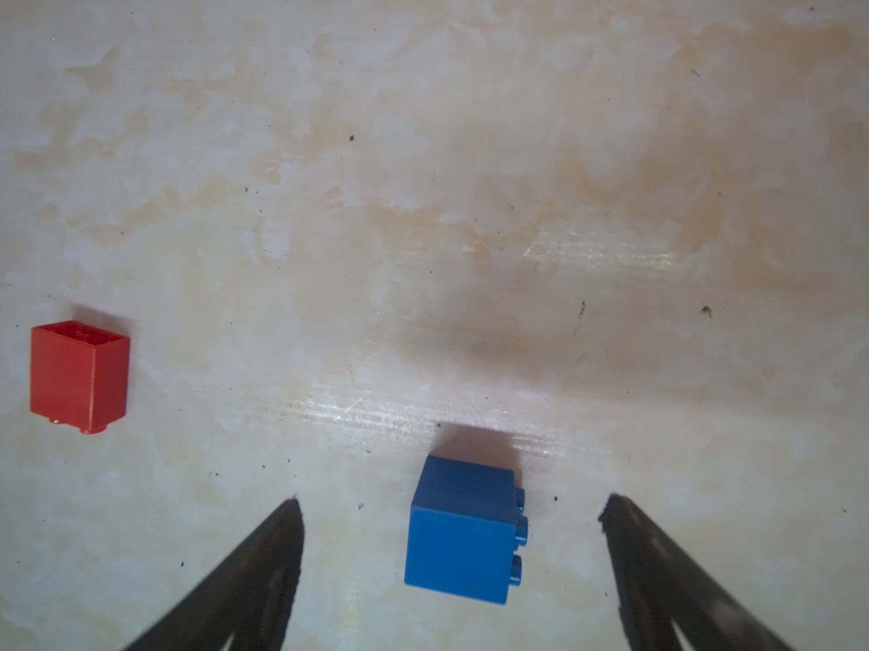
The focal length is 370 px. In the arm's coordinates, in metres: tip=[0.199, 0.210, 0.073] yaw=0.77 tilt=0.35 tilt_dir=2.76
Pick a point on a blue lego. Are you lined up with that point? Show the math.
Blue lego: at (468, 525)
Where the gripper would land: (470, 413)
Gap right in the image ~ 0.003 m
Gap up in the image ~ -0.028 m
Image right, in the arm's axes = (cos(yaw), sin(yaw)) = (cos(0.77), sin(0.77)) = (0.718, 0.696)
Image up, in the arm's axes = (-sin(yaw), cos(yaw)) = (-0.696, 0.718)
Move = gap right * image right + gap up * image up = 0.003 * (0.718, 0.696) + (-0.028) * (-0.696, 0.718) = (0.022, -0.018) m
Target = tip + move = (0.199, 0.210) + (0.022, -0.018) = (0.221, 0.192) m
Distance to move = sqrt(0.022**2 + (-0.018)**2) = 0.028 m
Lined up (within 0.02 m)? 0.028 >= 0.02, so no
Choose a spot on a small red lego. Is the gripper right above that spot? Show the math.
Small red lego: at (81, 356)
Where the gripper would land: (470, 413)
Gap right in the image ~ -0.167 m
Gap up in the image ~ 0.021 m
Image right, in the arm's axes = (cos(yaw), sin(yaw)) = (cos(0.77), sin(0.77)) = (0.718, 0.696)
Image up, in the arm's axes = (-sin(yaw), cos(yaw)) = (-0.696, 0.718)
Move = gap right * image right + gap up * image up = -0.167 * (0.718, 0.696) + 0.021 * (-0.696, 0.718) = (-0.135, -0.101) m
Target = tip + move = (0.199, 0.210) + (-0.135, -0.101) = (0.064, 0.109) m
Distance to move = sqrt((-0.135)**2 + (-0.101)**2) = 0.169 m
Lined up (within 0.02 m)? 0.169 >= 0.02, so no
